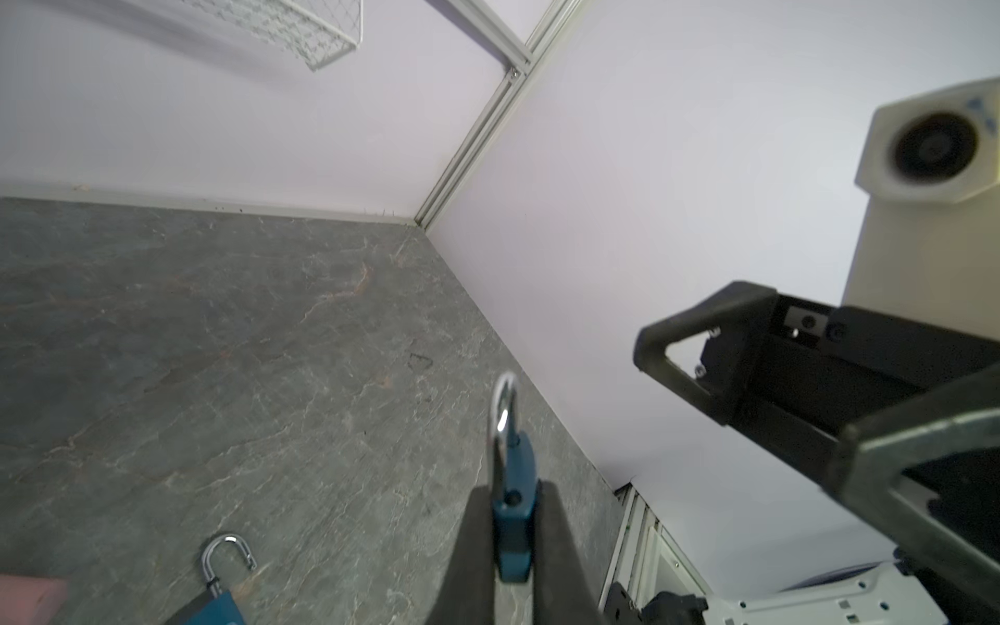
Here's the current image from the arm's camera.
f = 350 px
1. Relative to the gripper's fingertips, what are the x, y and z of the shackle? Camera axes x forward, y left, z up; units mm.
-4, 1, 26
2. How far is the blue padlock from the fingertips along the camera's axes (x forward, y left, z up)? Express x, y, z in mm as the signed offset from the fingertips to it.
-16, -3, 4
